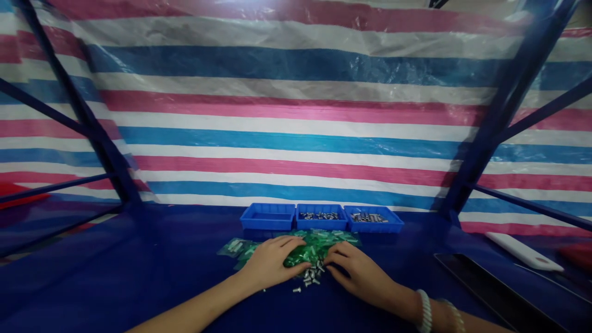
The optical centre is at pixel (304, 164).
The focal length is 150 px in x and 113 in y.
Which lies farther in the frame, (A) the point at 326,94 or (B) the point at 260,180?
(B) the point at 260,180

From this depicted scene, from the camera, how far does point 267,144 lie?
0.510 meters

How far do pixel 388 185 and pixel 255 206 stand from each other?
0.483 m

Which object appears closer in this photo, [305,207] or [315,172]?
[305,207]

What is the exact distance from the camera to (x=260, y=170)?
55.2cm

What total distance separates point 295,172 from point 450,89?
54.7cm

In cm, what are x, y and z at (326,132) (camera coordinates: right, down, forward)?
(7.2, -13.8, 47.7)

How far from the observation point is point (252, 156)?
52.2cm

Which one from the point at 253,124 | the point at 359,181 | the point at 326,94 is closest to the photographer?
the point at 326,94

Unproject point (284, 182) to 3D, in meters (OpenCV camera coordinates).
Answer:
(-0.075, 0.087, 0.558)

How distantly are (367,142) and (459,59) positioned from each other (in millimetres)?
316

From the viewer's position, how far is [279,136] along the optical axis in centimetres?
49.3

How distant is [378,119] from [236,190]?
592 millimetres

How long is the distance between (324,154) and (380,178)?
0.234 metres

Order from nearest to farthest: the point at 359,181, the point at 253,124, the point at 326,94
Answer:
1. the point at 326,94
2. the point at 253,124
3. the point at 359,181

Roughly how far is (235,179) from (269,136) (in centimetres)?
25.6

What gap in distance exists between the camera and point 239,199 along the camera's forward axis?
59.6cm

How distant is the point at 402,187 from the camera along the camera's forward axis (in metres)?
0.539

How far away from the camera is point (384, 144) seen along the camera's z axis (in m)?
0.492

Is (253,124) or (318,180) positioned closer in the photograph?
(253,124)

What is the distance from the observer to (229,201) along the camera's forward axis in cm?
58.8

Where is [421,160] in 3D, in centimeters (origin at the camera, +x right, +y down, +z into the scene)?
(39.2, -2.1, 49.7)

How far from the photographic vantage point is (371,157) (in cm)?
51.4
